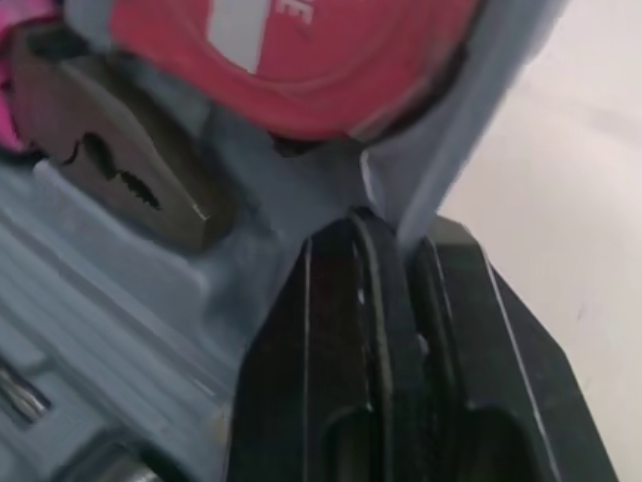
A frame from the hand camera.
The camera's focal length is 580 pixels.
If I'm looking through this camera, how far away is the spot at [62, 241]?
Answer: 0.130 m
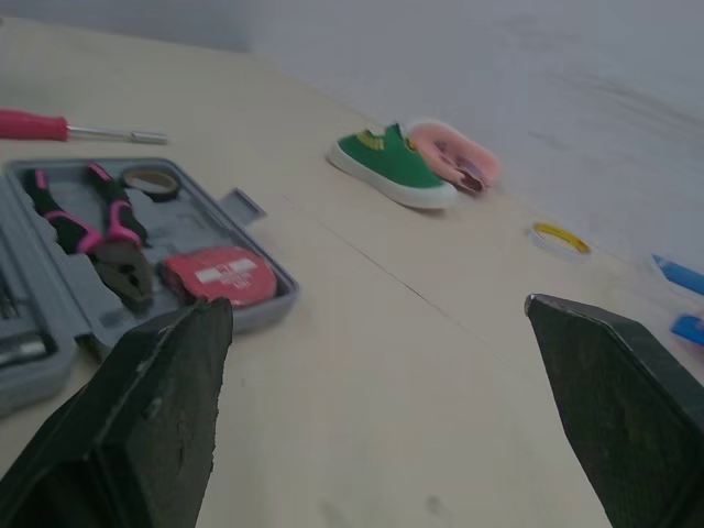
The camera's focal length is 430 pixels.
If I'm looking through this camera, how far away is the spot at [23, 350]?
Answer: 0.193 m
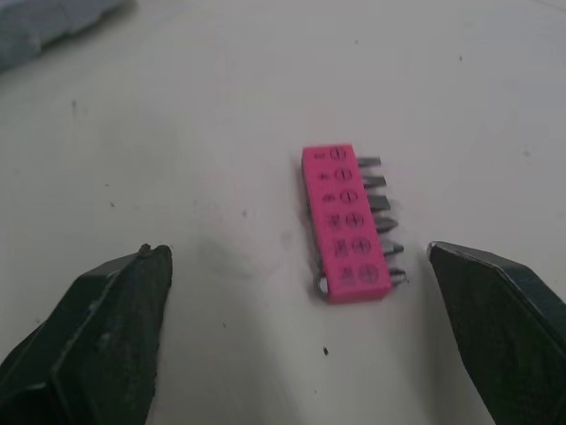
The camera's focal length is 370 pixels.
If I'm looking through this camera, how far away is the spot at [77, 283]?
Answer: 0.067 m
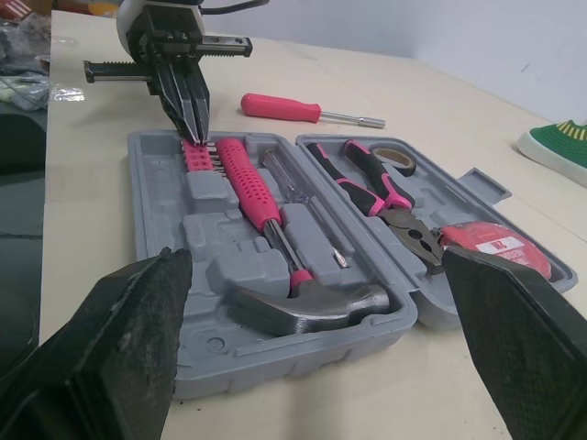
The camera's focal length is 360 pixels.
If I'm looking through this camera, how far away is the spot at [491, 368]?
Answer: 0.077 m
